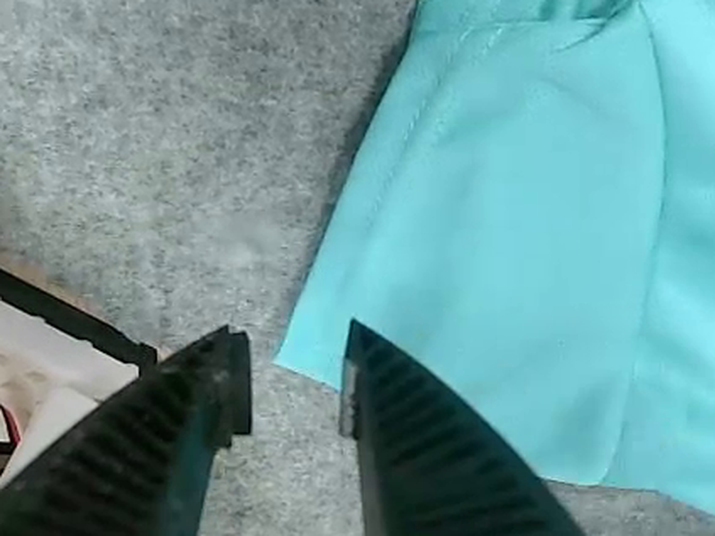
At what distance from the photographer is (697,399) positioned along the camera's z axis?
0.24m

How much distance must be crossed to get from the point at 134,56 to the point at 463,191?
3.54 inches

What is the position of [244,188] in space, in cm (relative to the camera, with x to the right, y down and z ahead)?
(-3.0, -2.1, 20.2)

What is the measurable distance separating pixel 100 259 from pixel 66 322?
0.073 feet

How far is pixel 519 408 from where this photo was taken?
0.23m

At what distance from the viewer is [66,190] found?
0.20 metres

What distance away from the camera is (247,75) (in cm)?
18.6

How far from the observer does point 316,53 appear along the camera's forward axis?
18.3cm

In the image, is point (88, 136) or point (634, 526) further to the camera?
point (634, 526)

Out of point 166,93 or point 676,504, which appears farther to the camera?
point 676,504

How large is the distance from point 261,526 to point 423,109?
0.16 m

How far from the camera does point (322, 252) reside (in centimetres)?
21.1

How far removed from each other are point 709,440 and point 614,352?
4.2 cm

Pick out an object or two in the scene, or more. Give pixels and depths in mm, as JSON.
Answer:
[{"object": "teal shirt", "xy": [563, 240], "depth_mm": 212}]

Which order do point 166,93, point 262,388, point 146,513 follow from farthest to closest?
1. point 262,388
2. point 166,93
3. point 146,513

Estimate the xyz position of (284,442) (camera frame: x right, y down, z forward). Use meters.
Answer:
(-0.024, 0.057, 0.251)

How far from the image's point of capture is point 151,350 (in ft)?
0.76

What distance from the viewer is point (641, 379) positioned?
0.768 feet
